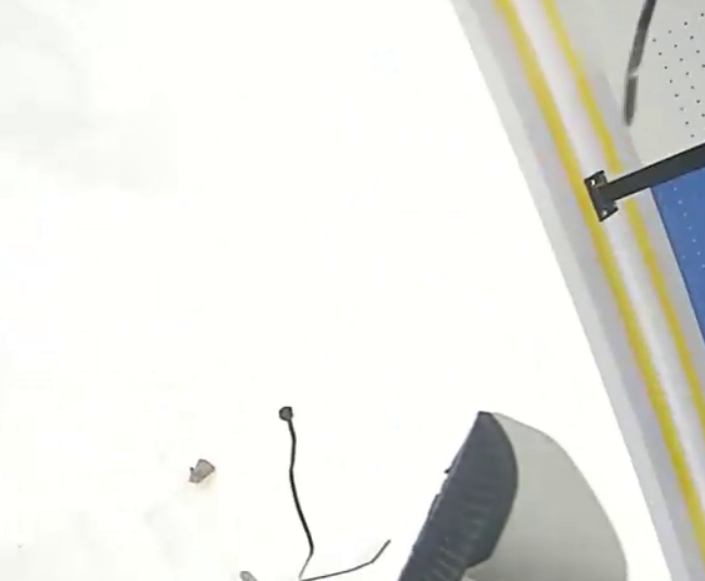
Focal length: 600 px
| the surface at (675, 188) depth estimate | 2.06 meters. |
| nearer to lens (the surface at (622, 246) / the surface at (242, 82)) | The surface at (242, 82). |
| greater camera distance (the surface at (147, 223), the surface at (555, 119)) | The surface at (555, 119). |
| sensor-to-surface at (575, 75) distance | 2.25 meters. |
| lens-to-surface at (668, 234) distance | 2.13 meters. |
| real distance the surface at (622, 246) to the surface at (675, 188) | 0.22 meters. |
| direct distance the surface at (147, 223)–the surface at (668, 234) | 2.12 meters. |
